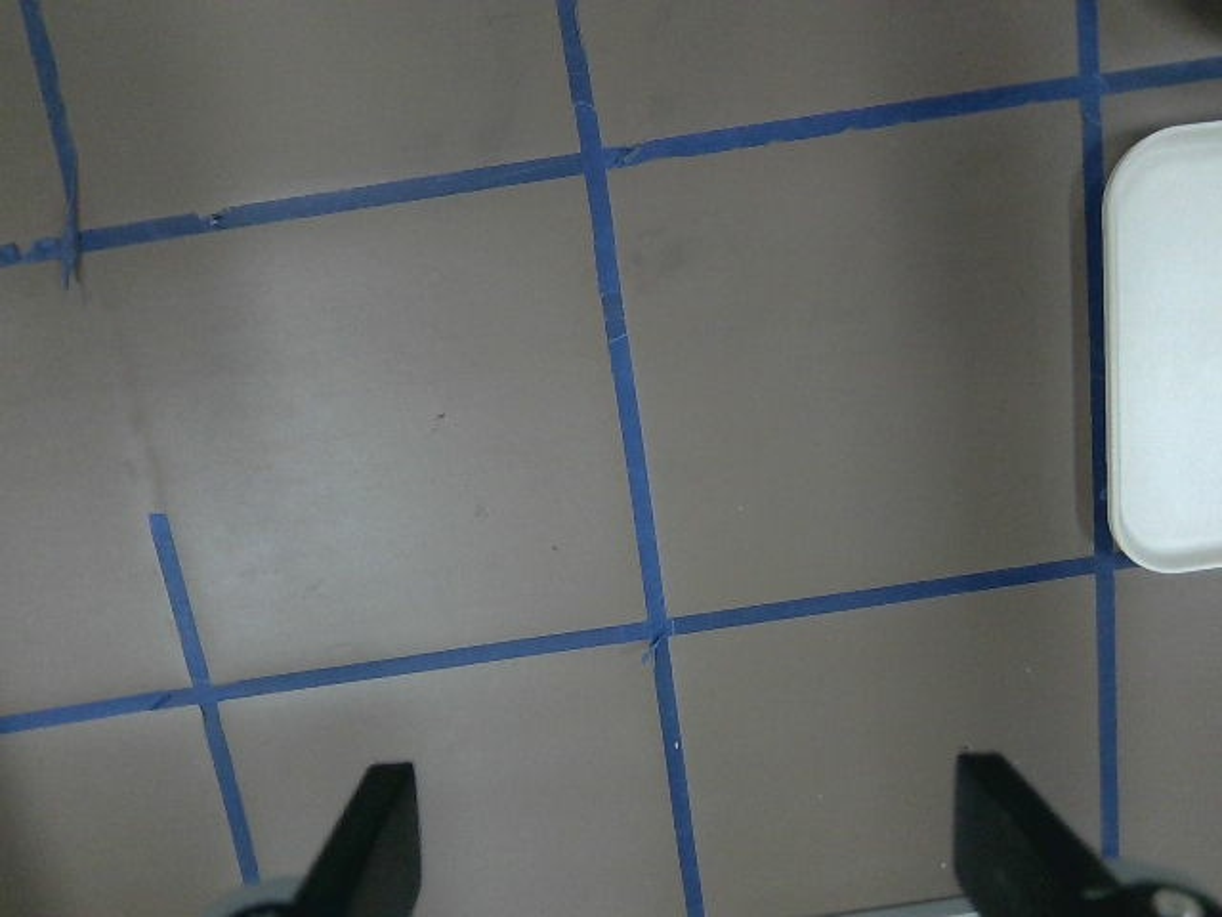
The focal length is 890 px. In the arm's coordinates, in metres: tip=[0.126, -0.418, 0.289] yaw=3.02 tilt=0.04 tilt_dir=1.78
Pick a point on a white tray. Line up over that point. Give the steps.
White tray: at (1165, 190)
Where the gripper would land: (631, 483)
Gap right in the image: about 0.262 m
Gap up in the image: about 0.140 m
Image right, in the arm's axes = (cos(yaw), sin(yaw)) = (cos(3.02), sin(3.02)) = (-0.993, 0.121)
Image up, in the arm's axes = (-sin(yaw), cos(yaw)) = (-0.121, -0.993)
Move = gap right * image right + gap up * image up = 0.262 * (-0.993, 0.121) + 0.140 * (-0.121, -0.993) = (-0.277, -0.107) m
Target = tip + move = (0.126, -0.418) + (-0.277, -0.107) = (-0.151, -0.525) m
Distance to move = sqrt((-0.277)^2 + (-0.107)^2) = 0.297 m
Lined up to begin with (within 0.02 m)? 0.297 >= 0.02, so no
